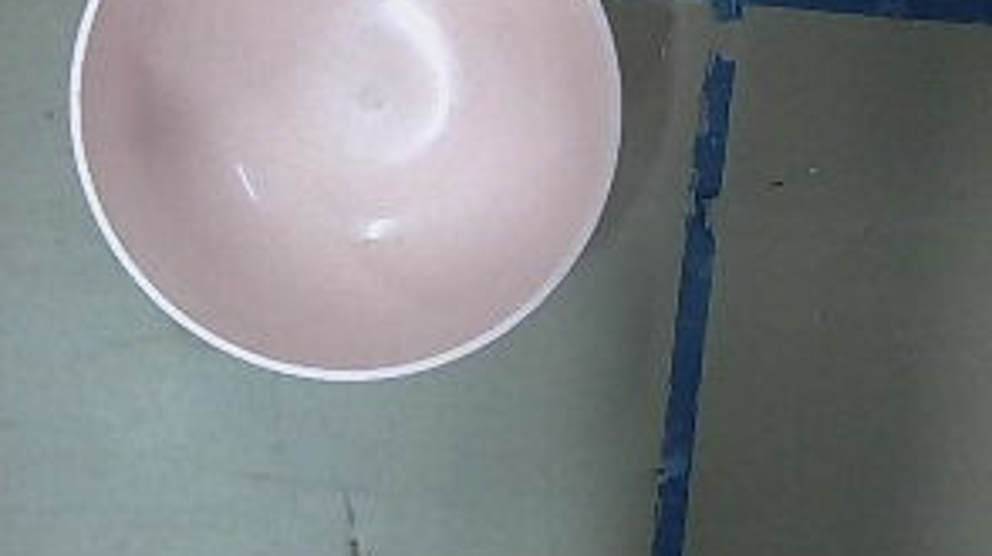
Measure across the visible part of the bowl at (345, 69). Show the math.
Physical size: about 14.9 cm
Edges: (72, 106), (619, 106)
Size in the image = 619 - 72 = 547 px
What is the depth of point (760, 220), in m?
0.496
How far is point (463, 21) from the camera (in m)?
0.474
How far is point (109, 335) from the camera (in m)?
0.501
